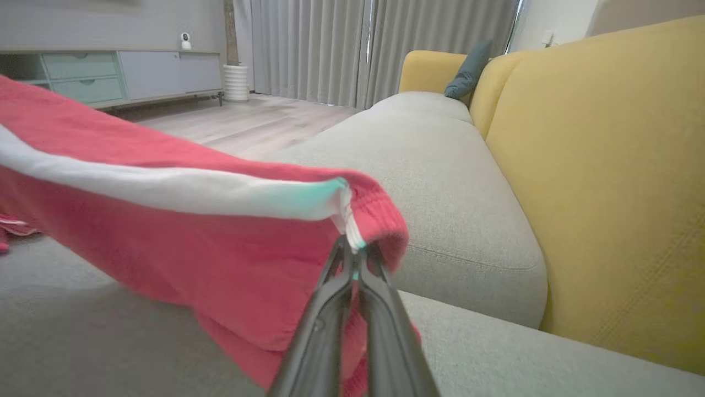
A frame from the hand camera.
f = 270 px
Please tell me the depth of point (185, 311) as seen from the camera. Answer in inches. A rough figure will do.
~8 in

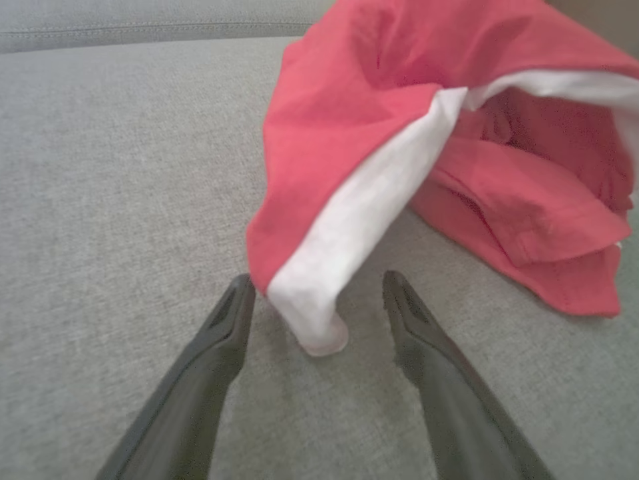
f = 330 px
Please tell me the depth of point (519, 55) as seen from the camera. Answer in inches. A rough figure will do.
~4 in

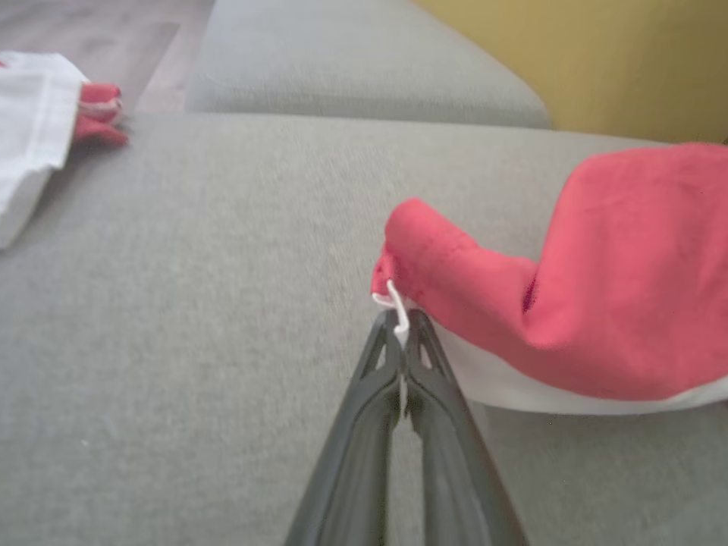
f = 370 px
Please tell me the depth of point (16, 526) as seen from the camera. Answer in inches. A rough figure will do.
~4 in

